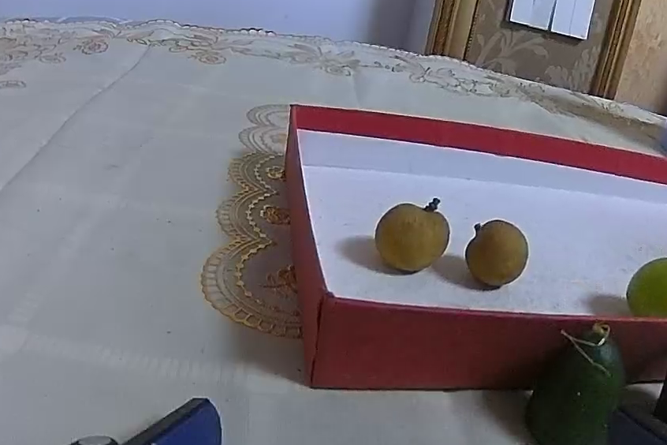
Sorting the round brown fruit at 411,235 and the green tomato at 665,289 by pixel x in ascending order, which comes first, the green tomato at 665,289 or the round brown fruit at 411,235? the round brown fruit
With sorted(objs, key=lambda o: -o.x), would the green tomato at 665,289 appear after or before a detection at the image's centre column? before
